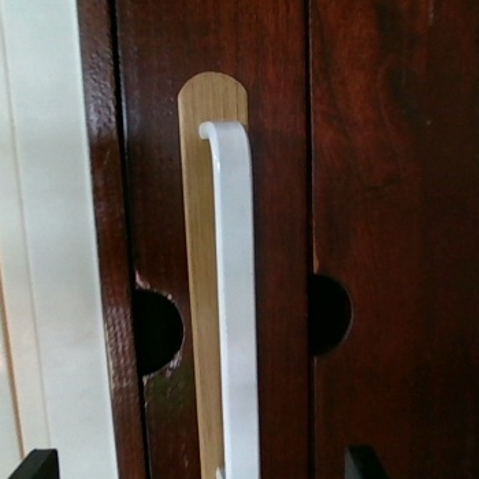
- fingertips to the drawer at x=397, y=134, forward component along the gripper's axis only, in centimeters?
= 9.4
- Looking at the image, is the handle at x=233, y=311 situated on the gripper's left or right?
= right
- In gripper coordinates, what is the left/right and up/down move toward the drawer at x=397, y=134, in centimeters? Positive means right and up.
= (8.6, 9.6)
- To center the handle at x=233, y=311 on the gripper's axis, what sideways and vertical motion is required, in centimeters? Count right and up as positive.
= (1.1, 2.6)
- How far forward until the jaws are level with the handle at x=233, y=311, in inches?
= 1.9
